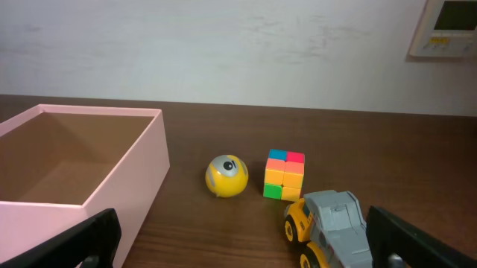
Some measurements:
Is the glossy rounded yellow toy too wide to grasp if the fingers open to 0.03 metres? yep
In the photo, is the truck right or left of the glossy rounded yellow toy? right
To bring the multicoloured cube at (285, 162) over to the truck, does the robot need to move it down or up in the image? down
how far and which way, in camera directions (left/right, up/down, forward/back), is the multicoloured cube at (285, 162) from the glossy rounded yellow toy at (227, 171)? right 0.078 metres / up 0.009 metres / forward 0.021 metres
Thinking about the multicoloured cube at (285, 162), would the truck need to go farther away from the camera or closer to the camera to end up in the same spot? farther
The multicoloured cube at (285, 162) narrower than 0.06 metres? yep
